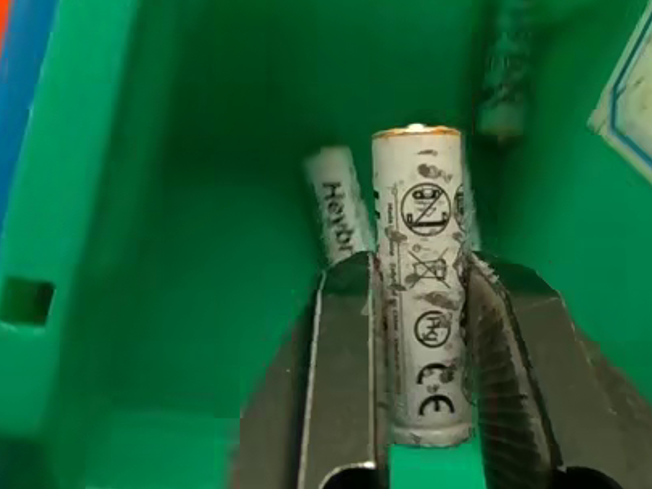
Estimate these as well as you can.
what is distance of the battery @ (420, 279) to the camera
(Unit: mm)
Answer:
96 millimetres
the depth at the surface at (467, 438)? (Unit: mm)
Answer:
96 millimetres
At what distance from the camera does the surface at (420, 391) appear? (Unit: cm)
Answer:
9.5 centimetres
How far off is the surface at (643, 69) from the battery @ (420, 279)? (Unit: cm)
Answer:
8.0 centimetres
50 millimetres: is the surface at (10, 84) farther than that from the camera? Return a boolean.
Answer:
true
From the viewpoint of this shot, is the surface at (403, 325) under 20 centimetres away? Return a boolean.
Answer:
true
